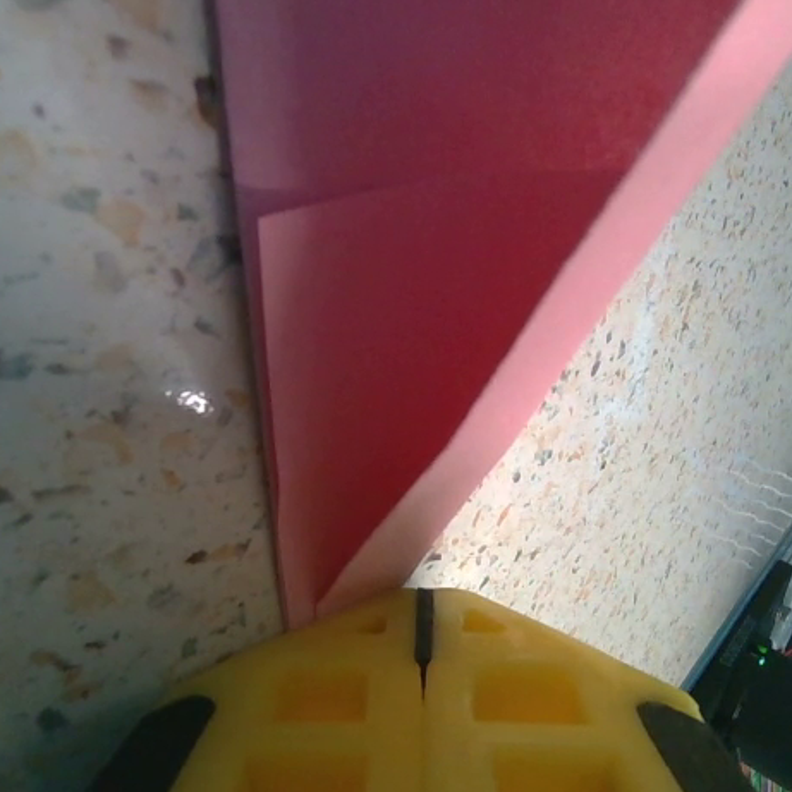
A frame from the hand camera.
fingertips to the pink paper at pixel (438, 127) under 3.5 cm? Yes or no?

no

